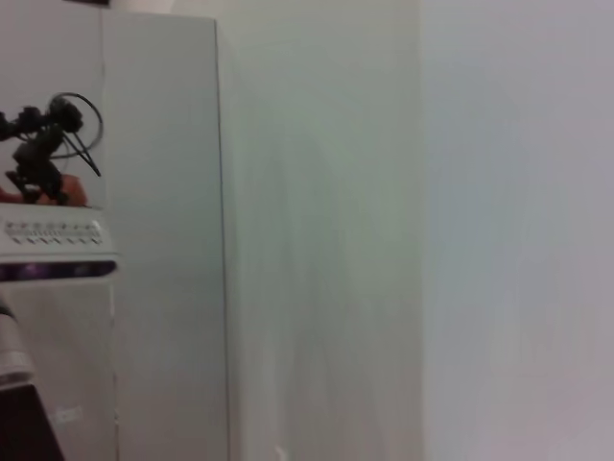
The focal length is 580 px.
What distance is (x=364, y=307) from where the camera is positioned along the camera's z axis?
94.7 cm

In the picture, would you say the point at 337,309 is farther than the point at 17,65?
No

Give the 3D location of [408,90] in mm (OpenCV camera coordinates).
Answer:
(134, -199, 821)

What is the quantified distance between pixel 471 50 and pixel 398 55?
0.619 ft

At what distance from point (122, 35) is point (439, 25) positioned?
1.093 m

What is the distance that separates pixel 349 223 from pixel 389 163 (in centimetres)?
15.2

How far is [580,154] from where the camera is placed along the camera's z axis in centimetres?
54.5

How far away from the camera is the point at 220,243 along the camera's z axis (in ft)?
5.292

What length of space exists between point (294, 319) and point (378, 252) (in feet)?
1.202

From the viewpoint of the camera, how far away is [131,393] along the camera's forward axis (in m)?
1.578

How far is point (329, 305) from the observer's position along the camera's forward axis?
1.059 m

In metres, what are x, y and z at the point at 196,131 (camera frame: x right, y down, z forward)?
(-0.321, -0.277, 1.595)

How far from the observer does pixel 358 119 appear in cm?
94.9

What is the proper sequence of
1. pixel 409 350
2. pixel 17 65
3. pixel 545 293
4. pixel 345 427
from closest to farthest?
pixel 545 293 → pixel 409 350 → pixel 345 427 → pixel 17 65

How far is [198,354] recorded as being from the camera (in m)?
1.617

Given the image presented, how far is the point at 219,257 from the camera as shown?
1612 millimetres

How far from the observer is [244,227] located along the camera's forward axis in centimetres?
145.7

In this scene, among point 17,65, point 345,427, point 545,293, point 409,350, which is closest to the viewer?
point 545,293

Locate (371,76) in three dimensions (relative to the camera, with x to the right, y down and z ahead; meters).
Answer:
(0.092, -0.244, 0.911)

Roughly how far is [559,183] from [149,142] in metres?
1.220

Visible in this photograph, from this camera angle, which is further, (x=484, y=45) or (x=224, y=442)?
(x=224, y=442)

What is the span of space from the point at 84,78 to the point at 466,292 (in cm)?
122.1

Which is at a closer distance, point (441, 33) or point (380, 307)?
point (441, 33)
